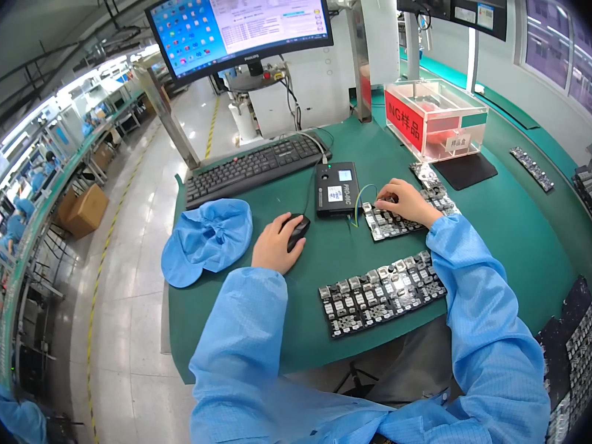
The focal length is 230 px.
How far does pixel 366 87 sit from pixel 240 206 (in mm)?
540

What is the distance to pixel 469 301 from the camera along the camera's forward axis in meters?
0.294

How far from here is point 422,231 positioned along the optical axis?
0.426 metres

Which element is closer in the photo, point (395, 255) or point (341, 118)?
point (395, 255)

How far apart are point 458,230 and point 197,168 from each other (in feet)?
2.549

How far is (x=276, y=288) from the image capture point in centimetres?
37.3

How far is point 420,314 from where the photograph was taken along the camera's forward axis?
0.334m

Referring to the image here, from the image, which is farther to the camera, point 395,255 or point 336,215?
point 336,215

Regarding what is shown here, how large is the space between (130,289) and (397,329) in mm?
1749

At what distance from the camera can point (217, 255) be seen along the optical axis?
1.523 ft

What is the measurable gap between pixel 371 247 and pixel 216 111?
10.351ft

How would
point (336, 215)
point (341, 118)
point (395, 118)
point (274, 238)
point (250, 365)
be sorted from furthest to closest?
point (341, 118), point (395, 118), point (336, 215), point (274, 238), point (250, 365)

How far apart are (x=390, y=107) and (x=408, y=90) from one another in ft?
0.336

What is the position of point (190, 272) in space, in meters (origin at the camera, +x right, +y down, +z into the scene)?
(-0.235, 0.114, 0.465)

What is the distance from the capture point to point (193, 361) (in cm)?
31.7

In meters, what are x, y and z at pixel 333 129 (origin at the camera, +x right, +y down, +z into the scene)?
(0.125, -0.302, 0.702)

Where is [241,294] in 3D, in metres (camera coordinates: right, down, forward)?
(-0.092, 0.123, 0.366)

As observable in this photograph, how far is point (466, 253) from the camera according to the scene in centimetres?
31.5

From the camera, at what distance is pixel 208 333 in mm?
349

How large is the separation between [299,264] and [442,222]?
28.7 centimetres

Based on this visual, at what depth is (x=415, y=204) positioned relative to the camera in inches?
16.27

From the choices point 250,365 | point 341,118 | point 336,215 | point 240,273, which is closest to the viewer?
point 250,365
